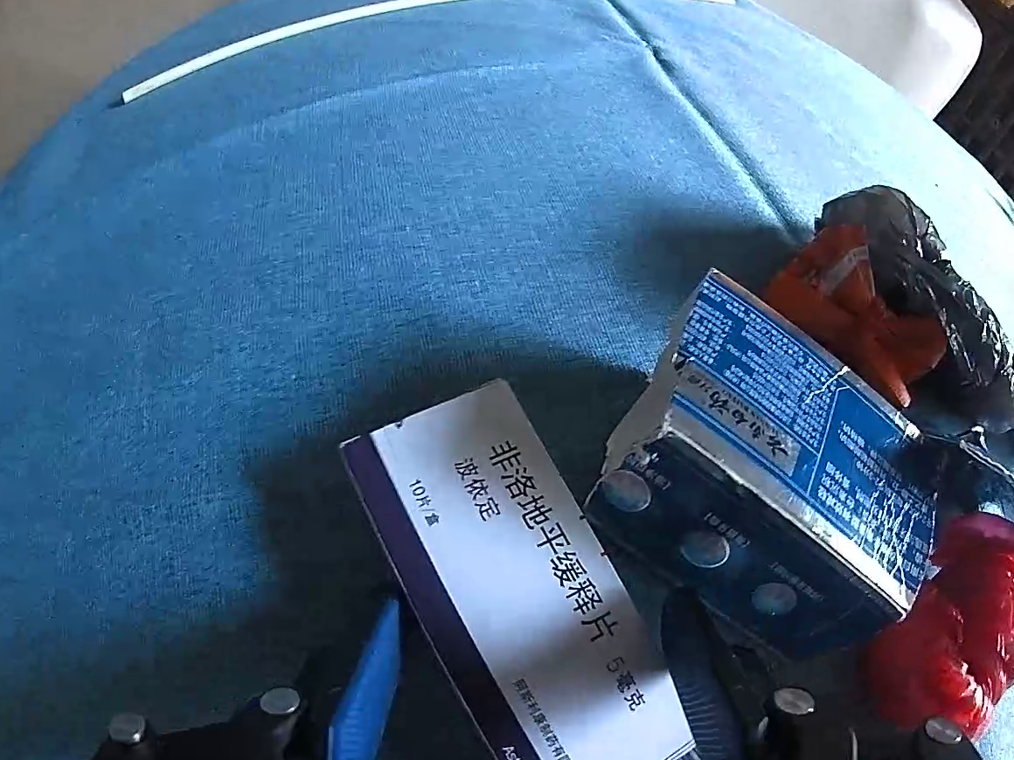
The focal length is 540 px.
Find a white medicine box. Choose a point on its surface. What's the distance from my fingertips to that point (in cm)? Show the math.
Where the fingertips would meet: at (529, 600), depth ≈ 13.1 cm
White medicine box: at (531, 604), depth ≈ 10.1 cm
Forward = object depth - fingertip depth = 10.1 - 13.1 = -3.0 cm
Right of the fingertips ≈ 0.1 cm
Down from the fingertips ≈ -0.7 cm
Distance = √(forward² + right² + down²) = √((-3.0)² + 0.1² + (-0.7)²) = 3.1 cm
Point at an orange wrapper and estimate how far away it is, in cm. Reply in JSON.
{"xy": [855, 297], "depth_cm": 14.5}
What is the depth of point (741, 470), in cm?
9.5
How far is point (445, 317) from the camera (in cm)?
14.5
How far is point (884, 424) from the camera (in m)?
0.108
